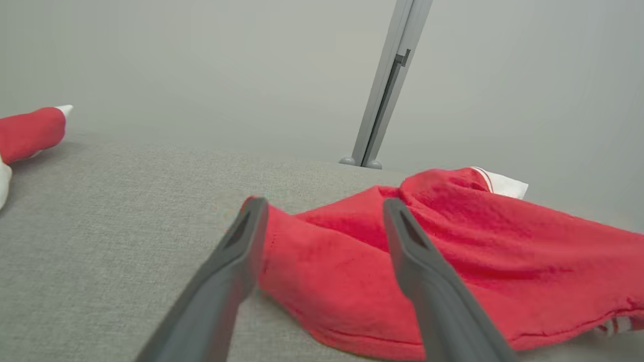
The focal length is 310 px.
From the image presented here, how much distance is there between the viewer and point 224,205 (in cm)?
28.6

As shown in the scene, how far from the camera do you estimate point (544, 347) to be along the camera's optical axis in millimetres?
215

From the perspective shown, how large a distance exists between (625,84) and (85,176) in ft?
3.434

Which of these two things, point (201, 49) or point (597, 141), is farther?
point (597, 141)

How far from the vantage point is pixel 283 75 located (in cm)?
62.9

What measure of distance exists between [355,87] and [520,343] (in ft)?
1.819

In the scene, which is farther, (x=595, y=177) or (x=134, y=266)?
(x=595, y=177)

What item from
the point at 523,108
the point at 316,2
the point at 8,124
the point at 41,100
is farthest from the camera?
the point at 523,108

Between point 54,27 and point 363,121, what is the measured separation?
0.617m

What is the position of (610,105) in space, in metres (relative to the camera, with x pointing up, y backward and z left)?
(0.187, -0.701, -0.710)

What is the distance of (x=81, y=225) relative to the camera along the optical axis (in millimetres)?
235

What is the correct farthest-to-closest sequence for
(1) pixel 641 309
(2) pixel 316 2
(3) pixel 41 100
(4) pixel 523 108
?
(4) pixel 523 108 > (3) pixel 41 100 > (2) pixel 316 2 > (1) pixel 641 309

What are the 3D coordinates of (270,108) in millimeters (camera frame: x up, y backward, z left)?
(156, -663, 109)

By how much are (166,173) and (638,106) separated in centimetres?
104.6

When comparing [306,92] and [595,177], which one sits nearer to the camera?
[306,92]

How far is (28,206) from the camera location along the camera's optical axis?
0.242m

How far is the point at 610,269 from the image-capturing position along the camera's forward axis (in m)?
0.220

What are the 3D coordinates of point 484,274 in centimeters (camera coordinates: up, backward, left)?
(-7.8, -24.6, -13.6)

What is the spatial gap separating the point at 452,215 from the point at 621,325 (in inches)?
6.03

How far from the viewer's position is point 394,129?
0.714 m

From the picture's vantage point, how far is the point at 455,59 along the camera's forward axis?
637 mm

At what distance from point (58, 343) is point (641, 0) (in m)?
1.029

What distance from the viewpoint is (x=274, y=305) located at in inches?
8.12
